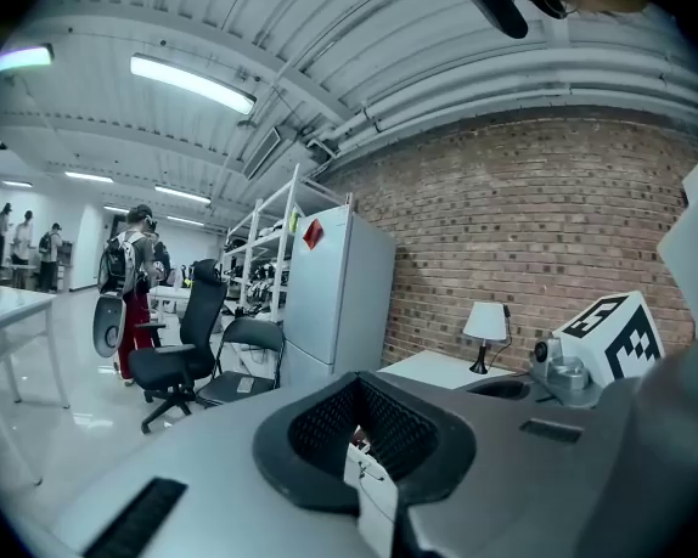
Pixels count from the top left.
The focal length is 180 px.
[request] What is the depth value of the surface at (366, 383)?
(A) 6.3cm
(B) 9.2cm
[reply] B
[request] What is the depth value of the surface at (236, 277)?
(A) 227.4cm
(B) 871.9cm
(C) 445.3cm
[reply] A
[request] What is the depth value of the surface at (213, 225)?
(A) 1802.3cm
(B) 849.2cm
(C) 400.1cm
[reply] C
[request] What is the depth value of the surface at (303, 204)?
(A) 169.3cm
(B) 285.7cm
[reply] A
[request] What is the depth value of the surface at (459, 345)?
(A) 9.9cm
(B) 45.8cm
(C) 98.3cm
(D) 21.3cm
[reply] C
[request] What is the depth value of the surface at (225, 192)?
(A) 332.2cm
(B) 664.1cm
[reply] A
